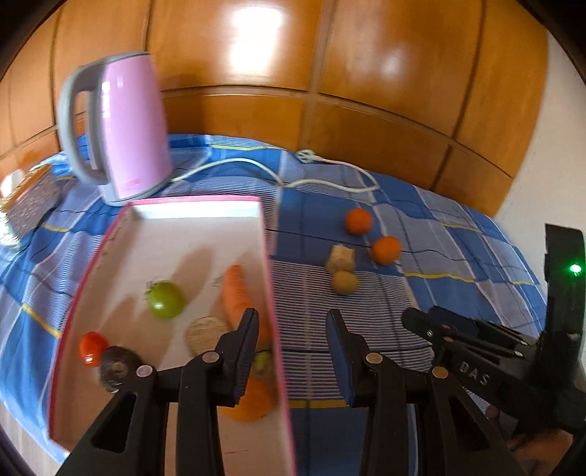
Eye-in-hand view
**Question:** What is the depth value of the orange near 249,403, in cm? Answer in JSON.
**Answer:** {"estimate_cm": 11.6}

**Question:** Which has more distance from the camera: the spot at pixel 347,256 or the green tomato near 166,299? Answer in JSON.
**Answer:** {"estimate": "spot at pixel 347,256"}

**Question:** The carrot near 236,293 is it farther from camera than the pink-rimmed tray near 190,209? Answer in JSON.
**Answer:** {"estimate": false}

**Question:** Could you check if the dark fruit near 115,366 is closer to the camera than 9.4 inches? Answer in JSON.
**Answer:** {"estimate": true}

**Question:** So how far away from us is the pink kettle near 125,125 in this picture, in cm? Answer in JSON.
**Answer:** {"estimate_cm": 20.7}

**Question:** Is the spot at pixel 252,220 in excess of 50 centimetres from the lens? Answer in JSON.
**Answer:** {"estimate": false}

